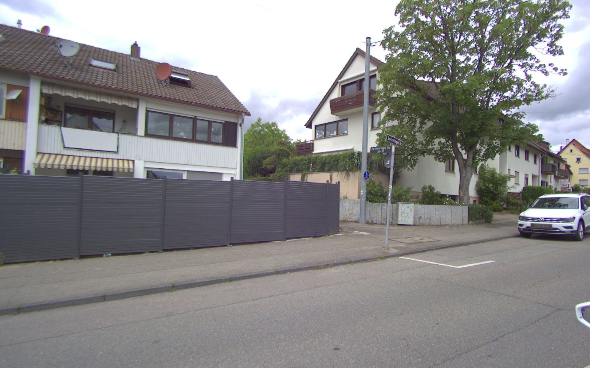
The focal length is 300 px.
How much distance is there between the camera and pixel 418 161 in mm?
19666

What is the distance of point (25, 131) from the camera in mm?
11688

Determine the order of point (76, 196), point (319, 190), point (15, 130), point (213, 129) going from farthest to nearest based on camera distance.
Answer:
point (213, 129)
point (15, 130)
point (319, 190)
point (76, 196)

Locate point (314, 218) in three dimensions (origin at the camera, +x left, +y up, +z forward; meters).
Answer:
(-0.60, -1.09, 10.55)

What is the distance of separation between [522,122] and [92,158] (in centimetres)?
1860

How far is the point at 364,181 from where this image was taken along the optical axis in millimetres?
17117

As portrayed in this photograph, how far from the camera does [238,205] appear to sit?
893 cm

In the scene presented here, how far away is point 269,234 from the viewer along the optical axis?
9.45 m

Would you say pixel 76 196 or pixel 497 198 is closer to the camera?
pixel 76 196

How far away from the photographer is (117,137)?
13.4 metres

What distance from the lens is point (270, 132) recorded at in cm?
3610

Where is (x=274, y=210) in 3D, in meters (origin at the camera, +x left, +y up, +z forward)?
(0.72, -0.74, 9.57)

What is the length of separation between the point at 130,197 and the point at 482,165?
93.5ft

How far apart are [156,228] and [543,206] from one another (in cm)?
1374

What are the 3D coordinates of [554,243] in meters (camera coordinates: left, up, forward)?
(-8.32, -1.77, 9.79)

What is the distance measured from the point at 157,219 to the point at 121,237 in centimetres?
88

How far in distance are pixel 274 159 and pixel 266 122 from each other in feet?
30.5

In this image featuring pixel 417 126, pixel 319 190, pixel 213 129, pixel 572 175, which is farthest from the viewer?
pixel 572 175

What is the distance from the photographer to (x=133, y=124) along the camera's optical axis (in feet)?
46.8

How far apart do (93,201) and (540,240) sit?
1362cm

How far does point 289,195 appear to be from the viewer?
9.89 meters

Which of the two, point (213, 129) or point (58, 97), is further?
point (213, 129)

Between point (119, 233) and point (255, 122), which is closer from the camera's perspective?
point (119, 233)
